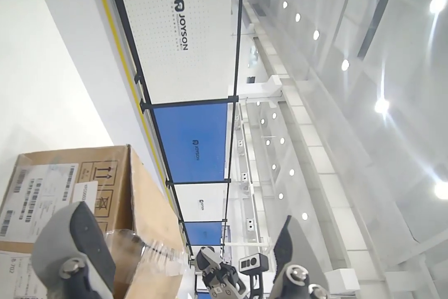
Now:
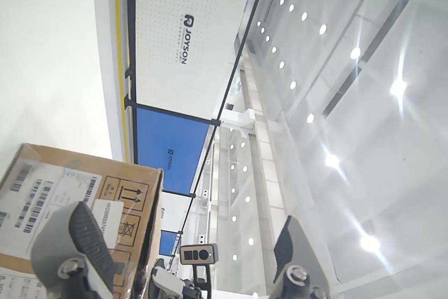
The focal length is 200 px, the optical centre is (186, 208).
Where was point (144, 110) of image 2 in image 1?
[160, 109]
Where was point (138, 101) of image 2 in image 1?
[153, 102]
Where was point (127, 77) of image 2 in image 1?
[137, 82]
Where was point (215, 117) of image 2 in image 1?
[231, 94]
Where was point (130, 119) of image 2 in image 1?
[150, 121]
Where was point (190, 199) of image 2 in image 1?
[226, 184]
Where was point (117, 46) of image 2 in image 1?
[121, 57]
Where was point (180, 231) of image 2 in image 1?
[224, 219]
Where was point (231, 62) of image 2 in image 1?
[234, 34]
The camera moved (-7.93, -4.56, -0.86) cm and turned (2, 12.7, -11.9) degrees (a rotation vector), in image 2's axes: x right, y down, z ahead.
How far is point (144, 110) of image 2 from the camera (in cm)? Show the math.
In image 1: (160, 109)
Lens distortion: small
Without the rotation = (160, 109) rotated by (-2, -12.7, 11.9) degrees = (135, 106)
Disparity in x = 135 - 144 = -9 px, too small to triangulate
Estimated depth: about 242.5 cm
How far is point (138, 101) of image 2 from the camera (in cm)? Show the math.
In image 1: (153, 102)
Lens distortion: small
Without the rotation = (153, 102) rotated by (-2, -12.7, 11.9) degrees = (130, 96)
Disparity in x = 130 - 138 = -8 px, too small to triangulate
Estimated depth: about 233.8 cm
